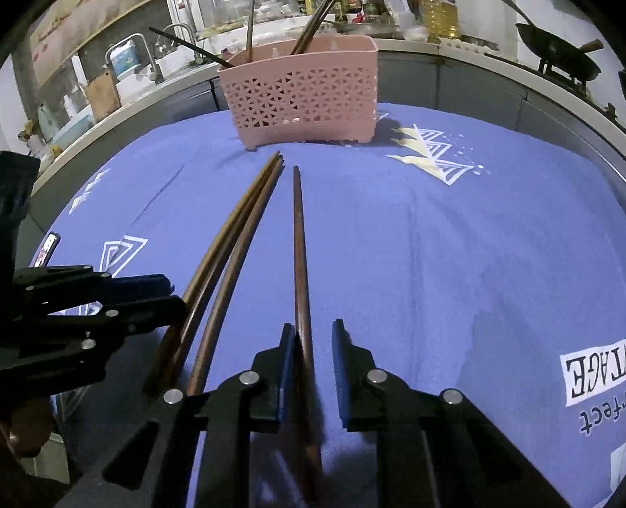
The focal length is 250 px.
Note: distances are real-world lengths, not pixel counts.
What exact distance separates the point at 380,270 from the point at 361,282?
0.046ft

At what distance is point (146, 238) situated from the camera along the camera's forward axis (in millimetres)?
198

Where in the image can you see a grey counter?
(451, 70)

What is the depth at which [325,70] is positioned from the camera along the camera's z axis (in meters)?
0.186

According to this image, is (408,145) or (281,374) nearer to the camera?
(281,374)

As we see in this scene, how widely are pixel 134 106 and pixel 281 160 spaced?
712 millimetres

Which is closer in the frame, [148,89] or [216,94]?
[216,94]

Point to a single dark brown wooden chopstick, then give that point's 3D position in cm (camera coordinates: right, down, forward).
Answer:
(298, 252), at (-0.9, -0.1, 15.9)

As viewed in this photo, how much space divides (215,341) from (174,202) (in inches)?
6.48

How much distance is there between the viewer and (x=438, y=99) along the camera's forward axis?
692 millimetres

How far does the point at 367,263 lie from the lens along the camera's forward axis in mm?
148

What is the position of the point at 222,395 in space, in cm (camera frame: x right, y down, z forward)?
(-2.9, 4.4, 6.5)

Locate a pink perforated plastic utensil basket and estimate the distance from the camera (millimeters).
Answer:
(302, 95), 210 millimeters

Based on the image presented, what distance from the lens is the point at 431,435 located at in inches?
2.28

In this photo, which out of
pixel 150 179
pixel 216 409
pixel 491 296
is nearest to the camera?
pixel 216 409

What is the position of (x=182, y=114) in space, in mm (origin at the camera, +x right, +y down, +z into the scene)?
(-400, -440, 608)

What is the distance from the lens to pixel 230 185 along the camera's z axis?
224 mm

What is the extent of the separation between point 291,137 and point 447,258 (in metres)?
0.202

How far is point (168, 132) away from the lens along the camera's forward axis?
0.433 meters

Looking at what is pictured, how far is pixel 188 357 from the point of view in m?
0.126
